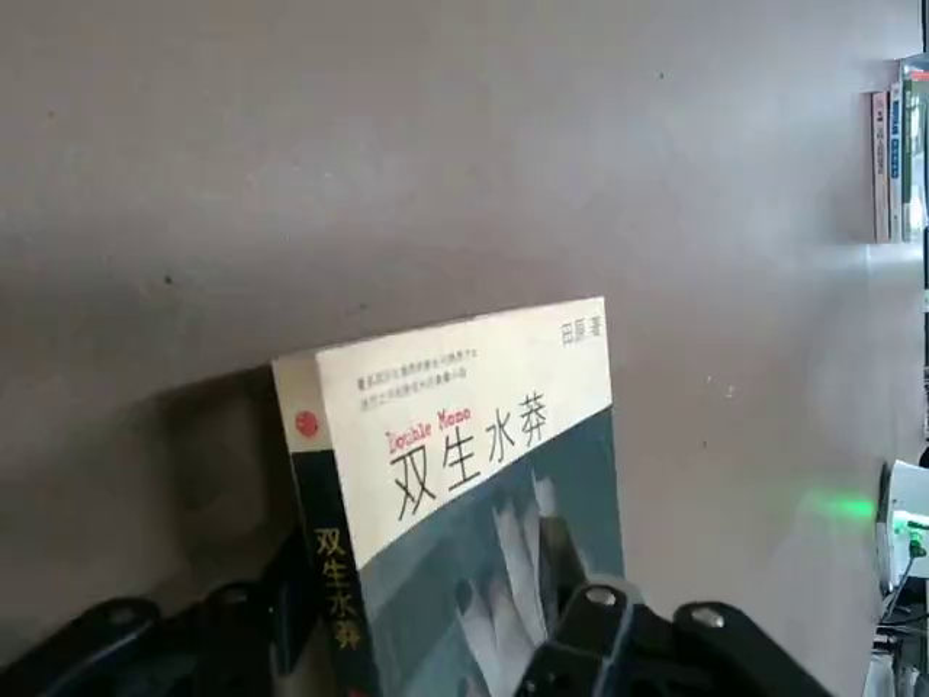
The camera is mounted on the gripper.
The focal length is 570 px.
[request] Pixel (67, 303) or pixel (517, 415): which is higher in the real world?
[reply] pixel (517, 415)
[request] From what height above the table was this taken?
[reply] ~143 mm
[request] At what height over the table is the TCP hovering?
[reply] ~31 mm
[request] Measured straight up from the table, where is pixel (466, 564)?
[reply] ~30 mm
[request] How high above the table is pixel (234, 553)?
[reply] ~0 mm
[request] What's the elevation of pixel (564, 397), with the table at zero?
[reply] ~19 mm
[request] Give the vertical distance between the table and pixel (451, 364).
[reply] ~27 mm
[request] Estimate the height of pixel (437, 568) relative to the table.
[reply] ~33 mm
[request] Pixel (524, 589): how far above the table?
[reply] ~26 mm
